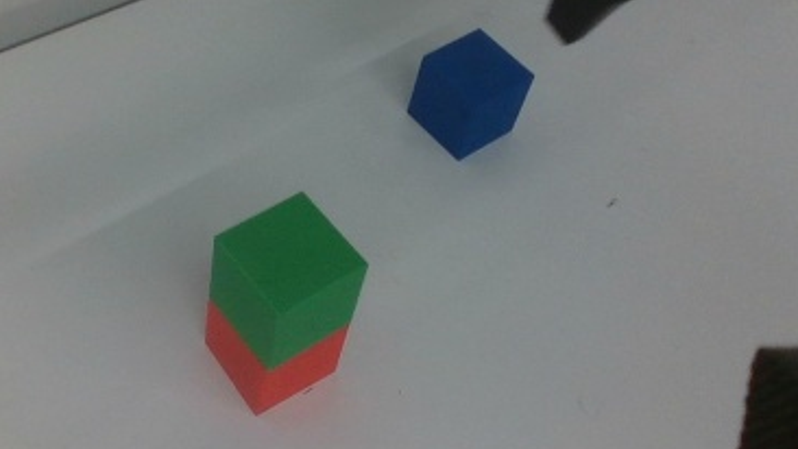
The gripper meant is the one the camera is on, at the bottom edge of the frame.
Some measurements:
1. Where does the green cube seen at (288, 264) sit laterally compared with the fingertips?
13mm left
2. In the direction the gripper is pointing, how far off is the green cube seen at (288, 264)?
A. 288mm
B. 168mm
A. 288mm
